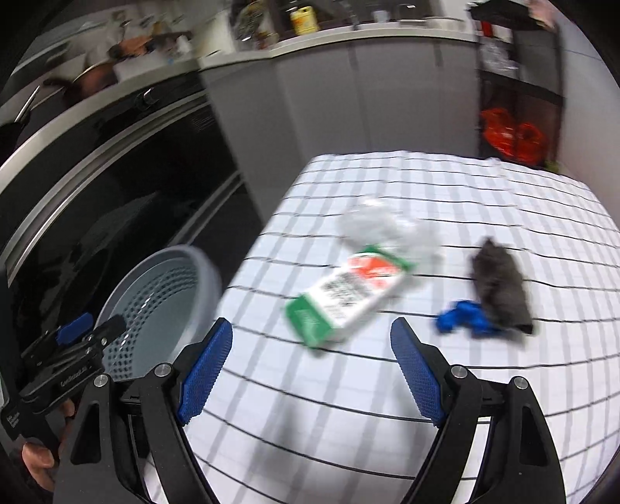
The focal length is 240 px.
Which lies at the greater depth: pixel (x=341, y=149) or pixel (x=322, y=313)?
pixel (x=341, y=149)

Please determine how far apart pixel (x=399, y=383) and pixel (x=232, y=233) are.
~0.679m

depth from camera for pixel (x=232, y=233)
~0.728m

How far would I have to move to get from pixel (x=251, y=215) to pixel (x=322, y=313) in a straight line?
~0.691m

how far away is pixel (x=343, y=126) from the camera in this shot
~0.966m

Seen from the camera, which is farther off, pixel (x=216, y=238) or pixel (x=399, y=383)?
pixel (x=216, y=238)

